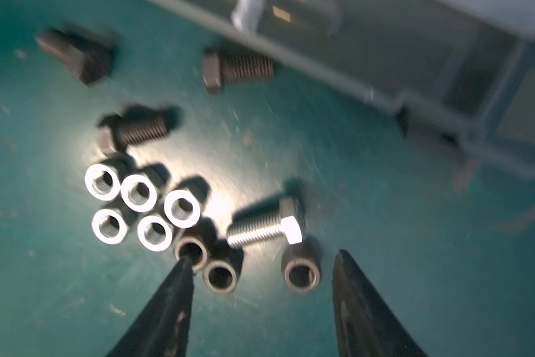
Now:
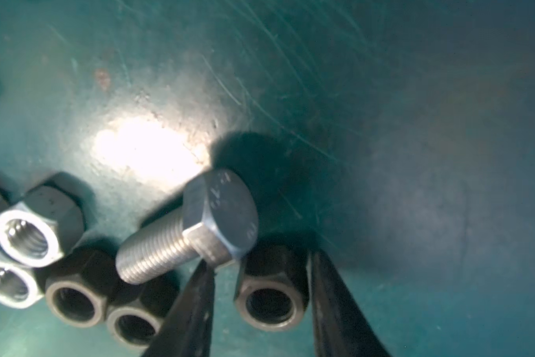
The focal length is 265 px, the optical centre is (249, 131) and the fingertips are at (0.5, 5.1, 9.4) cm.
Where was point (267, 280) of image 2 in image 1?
[305, 261]
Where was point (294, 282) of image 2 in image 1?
[316, 265]
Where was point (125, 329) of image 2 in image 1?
[211, 277]
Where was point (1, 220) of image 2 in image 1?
[172, 196]
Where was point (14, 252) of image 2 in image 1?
[170, 215]
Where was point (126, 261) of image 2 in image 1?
[235, 232]
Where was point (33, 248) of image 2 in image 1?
[179, 215]
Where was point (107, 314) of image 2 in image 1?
[208, 263]
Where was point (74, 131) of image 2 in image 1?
[220, 159]
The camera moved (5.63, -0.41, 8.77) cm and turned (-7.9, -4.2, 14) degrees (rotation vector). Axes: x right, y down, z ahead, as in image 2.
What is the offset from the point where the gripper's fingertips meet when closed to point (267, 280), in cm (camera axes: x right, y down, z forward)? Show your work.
Match in image 1: (305, 261)
Lens distortion: small
With the camera's turn undone = (305, 261) rotated by (7.9, 4.2, -14) degrees = (347, 202)
Disparity in x = 347 - 267 = 80 px
Pixels from centre = 347 - 249 = 98 px
Depth = (focal length * move right - pixels from centre * move ahead) / disparity = (265 * 5.63 - 98 * 8.77) / 80 = (1491.95 - 859.46) / 80 = 632.49 / 80 = 7.9 cm
Right of the camera ≈ 0.5 cm
Down from the camera ≈ 4.2 cm
Offset = (right, down, depth) - fingertips = (0.5, 4.2, 7.9) - (0.5, 5.1, 9.4) = (0.0, -0.9, -1.5) cm
Is that point where the fingertips would close? maybe
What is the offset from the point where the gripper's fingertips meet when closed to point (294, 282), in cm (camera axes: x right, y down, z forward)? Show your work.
Match in image 1: (316, 265)
Lens distortion: small
With the camera's turn undone = (316, 265) rotated by (7.9, 4.2, -14) degrees = (358, 203)
Disparity in y = 203 - 282 = -79 px
Pixels from centre = 203 - 131 = 72 px
Depth = (focal length * move down - pixels from centre * move ahead) / disparity = (265 * (-0.41) - 72 * 8.77) / (-79) = (-108.65 - 631.44) / (-79) = -740.09 / (-79) = 9.4 cm
Right of the camera ≈ 1.6 cm
Down from the camera ≈ 5.0 cm
Offset = (right, down, depth) - fingertips = (1.6, 5.0, 9.4) - (0.5, 5.1, 9.4) = (1.1, -0.1, 0.0) cm
Is that point where the fingertips would close? yes
